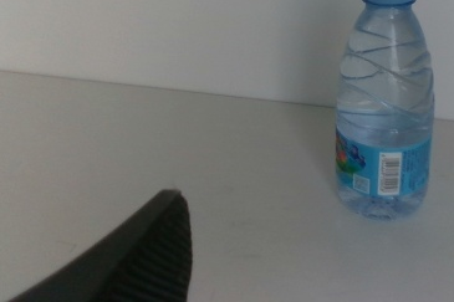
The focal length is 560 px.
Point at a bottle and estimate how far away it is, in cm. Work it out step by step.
Position in the image: (386, 97)
Edge pixels: (338, 90), (434, 96)
Span in pixels = sqrt((434 - 338)^2 + (96 - 90)^2) = 96 px
Actual span: about 6.2 cm
Depth = focal length * actual span / span in pixels = 560 * 6.2 / 96 = 36.2 cm
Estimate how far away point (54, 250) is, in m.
0.365
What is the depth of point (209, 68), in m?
0.546
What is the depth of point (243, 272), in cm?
34.7
